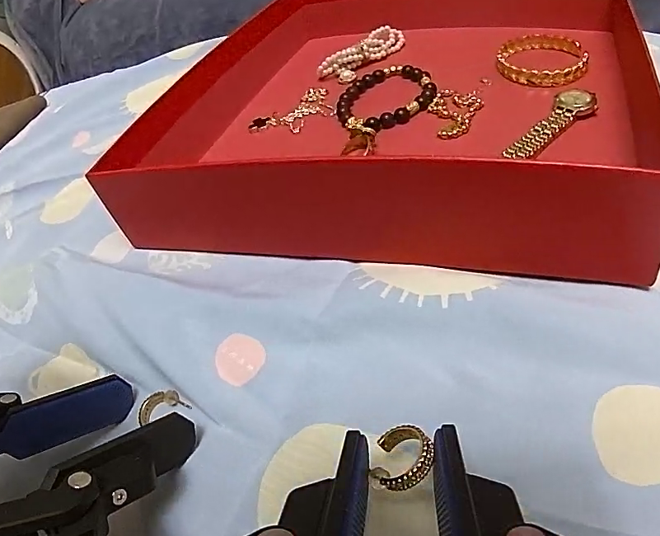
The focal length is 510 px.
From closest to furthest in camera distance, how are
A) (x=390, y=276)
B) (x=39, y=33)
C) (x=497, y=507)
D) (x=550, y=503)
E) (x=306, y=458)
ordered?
(x=497, y=507)
(x=550, y=503)
(x=306, y=458)
(x=390, y=276)
(x=39, y=33)

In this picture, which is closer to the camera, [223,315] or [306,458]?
[306,458]

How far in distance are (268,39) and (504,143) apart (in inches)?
7.87

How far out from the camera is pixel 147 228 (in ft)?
0.760

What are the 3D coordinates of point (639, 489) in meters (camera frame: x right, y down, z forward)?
(0.085, 0.061, 0.111)

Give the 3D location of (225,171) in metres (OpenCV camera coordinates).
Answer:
(-0.039, -0.035, 0.183)

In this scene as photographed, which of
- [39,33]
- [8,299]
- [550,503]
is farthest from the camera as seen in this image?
[39,33]

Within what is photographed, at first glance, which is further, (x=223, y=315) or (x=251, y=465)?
(x=223, y=315)

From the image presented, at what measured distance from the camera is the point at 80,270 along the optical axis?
24.0 centimetres

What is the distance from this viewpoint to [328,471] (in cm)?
14.3

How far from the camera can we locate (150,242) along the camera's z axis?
24.0 centimetres

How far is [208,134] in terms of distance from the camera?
296mm

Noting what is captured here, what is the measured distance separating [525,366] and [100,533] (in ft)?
0.429

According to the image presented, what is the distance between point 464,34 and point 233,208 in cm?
22.8

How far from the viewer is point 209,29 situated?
0.892 meters

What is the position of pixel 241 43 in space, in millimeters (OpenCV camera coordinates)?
(-62, -149, 313)

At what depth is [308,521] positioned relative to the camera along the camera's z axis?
0.083m

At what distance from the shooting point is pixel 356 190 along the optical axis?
0.167 metres

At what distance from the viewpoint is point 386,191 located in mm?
163

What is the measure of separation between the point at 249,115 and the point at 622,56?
0.759ft

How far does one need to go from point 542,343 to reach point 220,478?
11.3cm

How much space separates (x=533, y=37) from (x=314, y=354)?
0.250 m

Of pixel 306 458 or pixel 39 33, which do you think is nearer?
pixel 306 458
